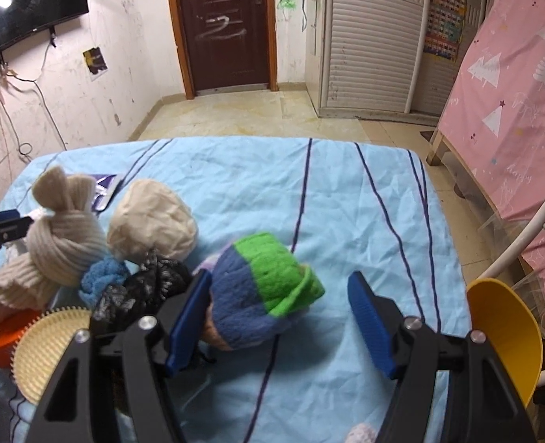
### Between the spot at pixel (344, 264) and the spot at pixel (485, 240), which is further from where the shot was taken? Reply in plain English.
the spot at pixel (485, 240)

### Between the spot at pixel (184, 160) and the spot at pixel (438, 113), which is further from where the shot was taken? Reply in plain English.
the spot at pixel (438, 113)

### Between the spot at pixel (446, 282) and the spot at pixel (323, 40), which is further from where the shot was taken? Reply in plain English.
the spot at pixel (323, 40)

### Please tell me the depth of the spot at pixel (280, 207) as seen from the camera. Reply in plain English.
Roughly 16.3cm from the viewpoint.

